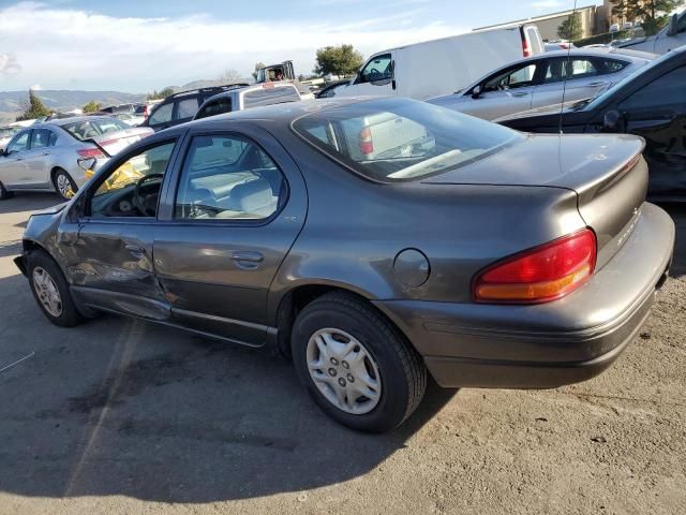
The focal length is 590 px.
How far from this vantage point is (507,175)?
2527mm

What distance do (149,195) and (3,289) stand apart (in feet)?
10.4

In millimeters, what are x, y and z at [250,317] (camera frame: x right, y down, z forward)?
(-493, 317, 3152)

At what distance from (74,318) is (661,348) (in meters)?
4.05

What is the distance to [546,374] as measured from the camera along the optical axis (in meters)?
2.31

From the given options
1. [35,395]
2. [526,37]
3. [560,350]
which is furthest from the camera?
[526,37]

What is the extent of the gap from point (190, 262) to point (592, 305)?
207cm

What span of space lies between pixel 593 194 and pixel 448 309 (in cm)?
75

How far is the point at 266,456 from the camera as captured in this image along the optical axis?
2820 mm

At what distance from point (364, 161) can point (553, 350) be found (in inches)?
47.6

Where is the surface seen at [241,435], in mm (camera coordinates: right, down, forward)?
(-516, 904, 3020)

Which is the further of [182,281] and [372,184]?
[182,281]

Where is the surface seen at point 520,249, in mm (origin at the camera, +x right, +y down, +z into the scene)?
(665, -30, 2219)

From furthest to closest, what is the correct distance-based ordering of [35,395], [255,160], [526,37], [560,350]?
1. [526,37]
2. [35,395]
3. [255,160]
4. [560,350]

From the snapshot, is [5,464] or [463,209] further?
[5,464]

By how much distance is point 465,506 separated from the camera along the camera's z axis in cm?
234

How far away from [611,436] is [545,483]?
0.45m

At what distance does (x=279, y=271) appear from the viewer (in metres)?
2.86

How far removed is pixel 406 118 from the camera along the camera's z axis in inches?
133

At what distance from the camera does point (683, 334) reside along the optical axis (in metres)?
3.30

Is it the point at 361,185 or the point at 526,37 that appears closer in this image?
the point at 361,185

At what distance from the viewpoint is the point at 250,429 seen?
10.0ft

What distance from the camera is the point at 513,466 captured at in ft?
8.27
